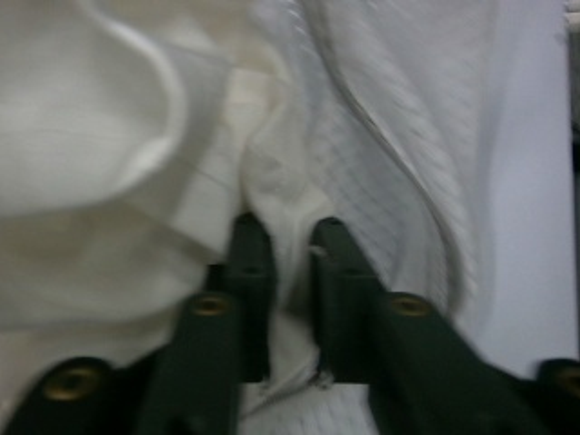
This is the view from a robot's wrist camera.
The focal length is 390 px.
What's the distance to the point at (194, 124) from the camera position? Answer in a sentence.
In camera coordinates, the point at (194, 124) has a depth of 9.9 cm.
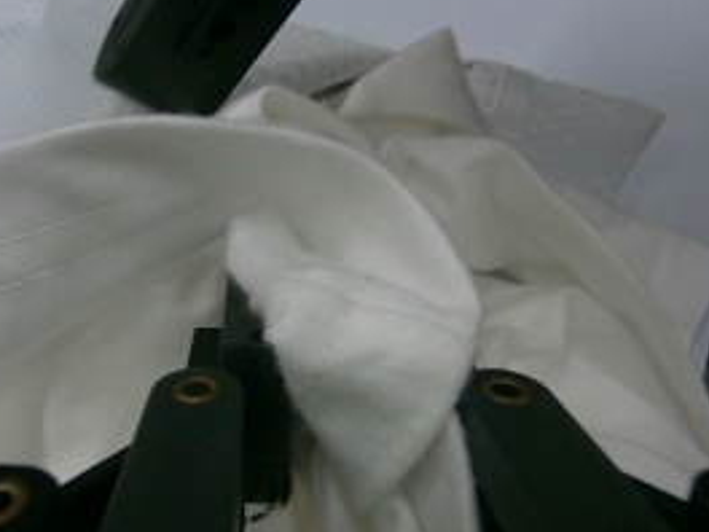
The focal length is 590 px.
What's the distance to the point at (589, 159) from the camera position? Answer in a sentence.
In camera coordinates, the point at (589, 159) has a depth of 26.8 cm.
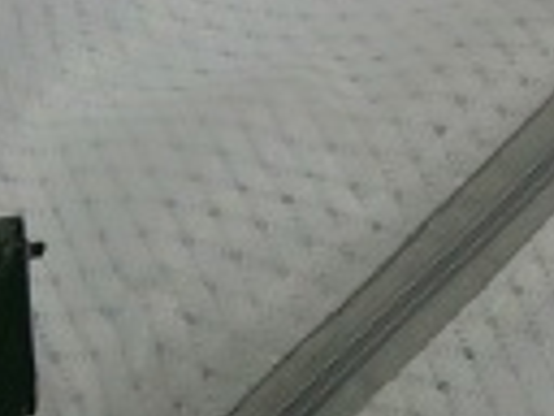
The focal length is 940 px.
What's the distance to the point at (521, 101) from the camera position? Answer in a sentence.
In camera coordinates, the point at (521, 101) has a depth of 16.4 cm.
